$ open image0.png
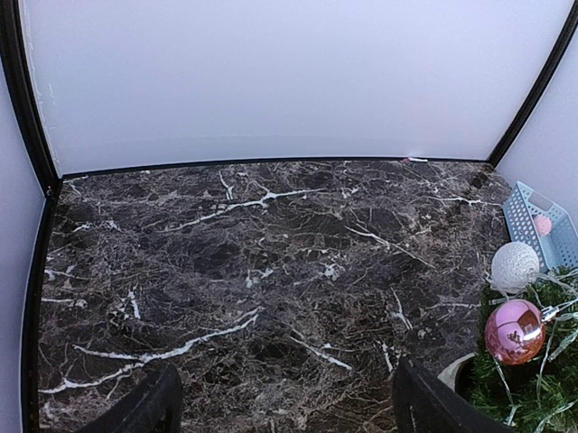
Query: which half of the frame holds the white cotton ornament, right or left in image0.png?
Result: right
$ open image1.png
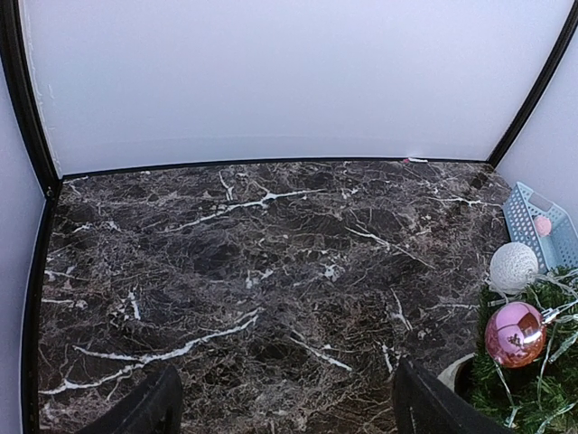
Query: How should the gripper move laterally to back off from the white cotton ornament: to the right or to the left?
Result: left
